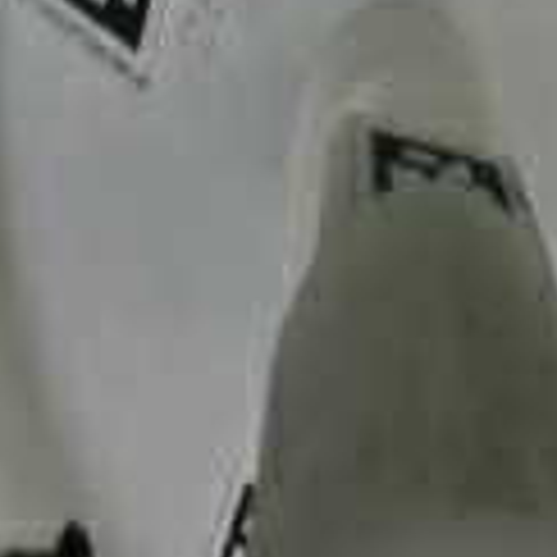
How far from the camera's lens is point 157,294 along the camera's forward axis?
0.160m

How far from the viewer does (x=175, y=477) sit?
0.171 meters

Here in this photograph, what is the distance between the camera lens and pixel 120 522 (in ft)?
0.574

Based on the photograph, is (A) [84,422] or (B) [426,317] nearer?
(B) [426,317]

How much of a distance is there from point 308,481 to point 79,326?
10.6 centimetres

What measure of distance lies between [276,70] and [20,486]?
7.8 cm

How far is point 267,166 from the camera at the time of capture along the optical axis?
152 millimetres

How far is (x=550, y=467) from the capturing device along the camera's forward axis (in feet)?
0.194

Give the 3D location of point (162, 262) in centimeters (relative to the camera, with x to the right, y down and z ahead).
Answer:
(-2.5, -0.2, 15.8)

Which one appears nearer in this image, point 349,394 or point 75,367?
point 349,394

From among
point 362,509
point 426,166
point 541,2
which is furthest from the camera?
point 541,2

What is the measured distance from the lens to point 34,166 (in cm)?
15.5

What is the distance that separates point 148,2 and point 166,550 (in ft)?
0.241

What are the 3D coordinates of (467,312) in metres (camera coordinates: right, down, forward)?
(0.019, 0.002, 0.070)

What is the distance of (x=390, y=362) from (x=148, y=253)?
0.097m

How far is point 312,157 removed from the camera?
0.142 meters

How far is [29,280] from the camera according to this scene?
16.1cm

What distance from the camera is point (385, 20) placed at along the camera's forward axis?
0.456 ft

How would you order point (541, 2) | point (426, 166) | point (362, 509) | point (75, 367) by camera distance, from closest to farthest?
point (362, 509) → point (426, 166) → point (541, 2) → point (75, 367)

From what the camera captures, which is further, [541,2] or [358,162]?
[541,2]

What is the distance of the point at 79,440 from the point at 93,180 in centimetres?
3.6

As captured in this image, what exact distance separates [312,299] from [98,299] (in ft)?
0.285

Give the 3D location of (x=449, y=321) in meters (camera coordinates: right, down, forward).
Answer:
(0.017, 0.002, 0.070)
